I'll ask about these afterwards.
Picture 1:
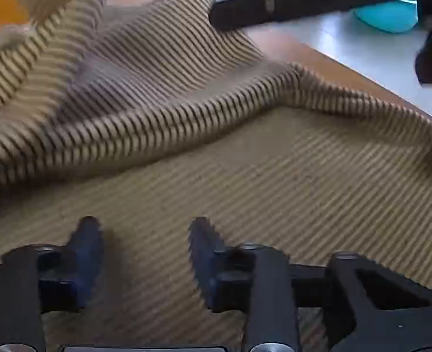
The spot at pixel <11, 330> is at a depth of 6.5 cm.
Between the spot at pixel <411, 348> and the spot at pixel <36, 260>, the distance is 7.7 cm.
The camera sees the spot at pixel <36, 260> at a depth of 9.0 cm.
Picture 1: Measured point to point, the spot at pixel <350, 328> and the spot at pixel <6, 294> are 6.4 cm apart.
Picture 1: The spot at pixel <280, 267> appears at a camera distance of 9.5 cm.
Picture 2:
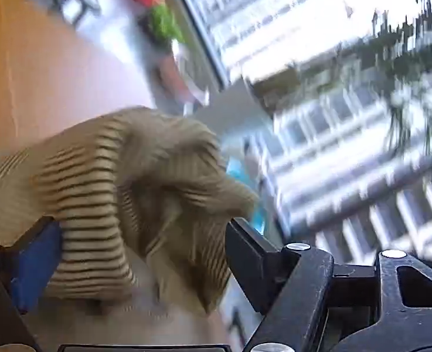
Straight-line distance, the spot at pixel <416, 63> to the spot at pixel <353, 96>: 42.0 cm.
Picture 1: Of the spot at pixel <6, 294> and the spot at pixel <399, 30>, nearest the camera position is the spot at pixel <6, 294>.
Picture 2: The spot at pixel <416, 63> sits 183.4 cm from the camera.
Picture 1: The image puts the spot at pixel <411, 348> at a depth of 6.4 cm.
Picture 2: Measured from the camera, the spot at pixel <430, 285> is 8.5 cm away.
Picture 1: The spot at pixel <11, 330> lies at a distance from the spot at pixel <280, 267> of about 5.7 cm.
